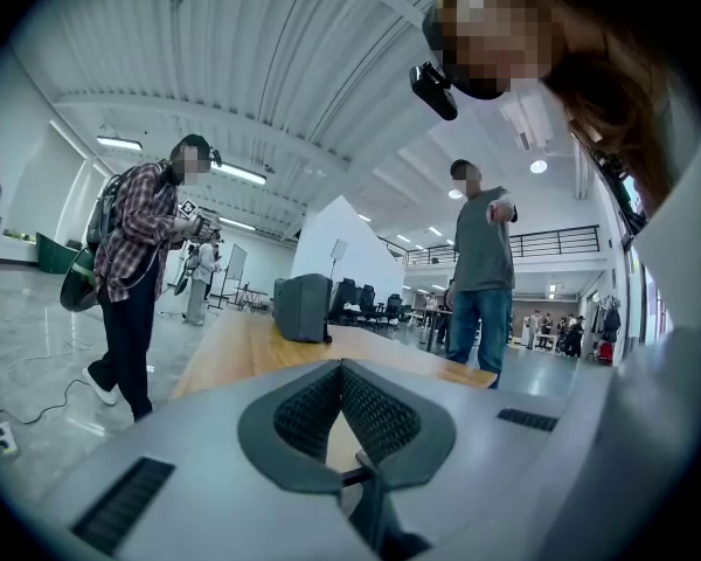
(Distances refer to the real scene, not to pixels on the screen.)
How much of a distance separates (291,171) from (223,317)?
2.95 meters

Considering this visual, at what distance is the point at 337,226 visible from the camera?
410.4cm

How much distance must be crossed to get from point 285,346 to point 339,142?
2594 mm

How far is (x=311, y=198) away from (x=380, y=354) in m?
3.74

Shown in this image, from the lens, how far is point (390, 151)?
1.79m

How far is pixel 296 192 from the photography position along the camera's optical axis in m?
3.44

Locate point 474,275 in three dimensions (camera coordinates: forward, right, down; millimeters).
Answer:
(943, 747, -27)

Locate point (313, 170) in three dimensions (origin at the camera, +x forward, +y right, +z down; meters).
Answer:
(2.652, -0.615, -1.888)

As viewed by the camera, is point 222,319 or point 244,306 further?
point 244,306

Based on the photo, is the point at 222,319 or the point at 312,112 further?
the point at 312,112

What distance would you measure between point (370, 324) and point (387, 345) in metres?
3.91

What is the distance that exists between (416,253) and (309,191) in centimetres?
426.1

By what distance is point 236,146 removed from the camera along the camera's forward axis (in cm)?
206.2

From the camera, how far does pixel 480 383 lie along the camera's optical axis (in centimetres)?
50.0

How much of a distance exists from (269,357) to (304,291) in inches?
11.51

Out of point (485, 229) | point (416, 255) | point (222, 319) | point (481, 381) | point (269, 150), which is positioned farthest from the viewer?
point (416, 255)

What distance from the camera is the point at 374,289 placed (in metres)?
5.00

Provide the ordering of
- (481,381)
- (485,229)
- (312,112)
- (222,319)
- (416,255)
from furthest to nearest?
(416,255), (312,112), (485,229), (222,319), (481,381)

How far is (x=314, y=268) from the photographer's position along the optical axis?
3823 millimetres

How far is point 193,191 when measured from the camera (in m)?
3.39

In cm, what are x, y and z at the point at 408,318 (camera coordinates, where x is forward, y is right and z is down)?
(558.9, 189.3, 124.8)

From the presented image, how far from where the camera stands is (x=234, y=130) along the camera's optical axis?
1562mm

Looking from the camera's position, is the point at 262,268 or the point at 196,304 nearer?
the point at 196,304
